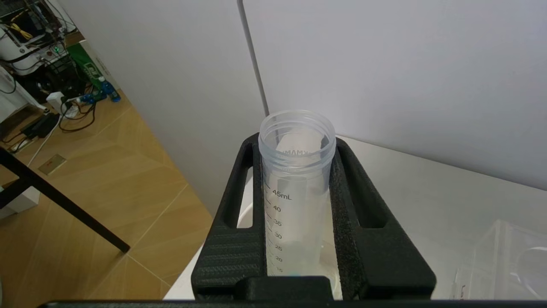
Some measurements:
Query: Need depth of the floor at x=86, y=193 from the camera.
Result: 164.3 cm
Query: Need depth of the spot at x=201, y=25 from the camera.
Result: 34.2 cm
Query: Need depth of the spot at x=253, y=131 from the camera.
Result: 46.8 cm
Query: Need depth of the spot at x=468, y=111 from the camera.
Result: 23.2 cm
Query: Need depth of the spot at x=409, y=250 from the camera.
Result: 7.0 cm
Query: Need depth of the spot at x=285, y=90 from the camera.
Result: 34.0 cm
